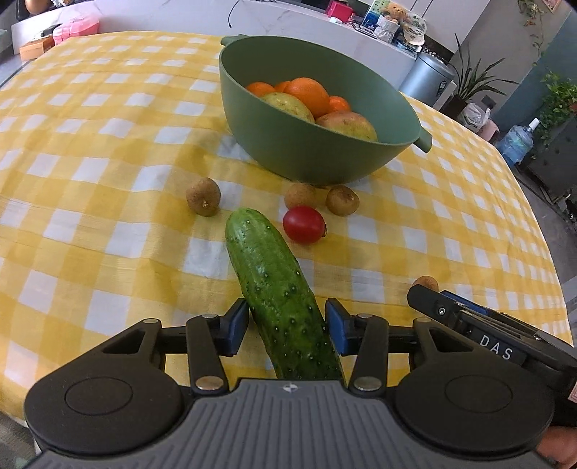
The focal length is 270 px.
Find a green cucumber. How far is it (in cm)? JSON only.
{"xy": [278, 289], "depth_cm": 13.3}
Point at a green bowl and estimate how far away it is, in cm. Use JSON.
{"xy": [288, 152], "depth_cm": 18.5}
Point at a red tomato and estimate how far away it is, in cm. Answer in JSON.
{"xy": [304, 224], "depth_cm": 19.0}
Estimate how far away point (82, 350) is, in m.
0.12
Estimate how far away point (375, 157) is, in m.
0.19
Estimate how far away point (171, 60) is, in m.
0.29
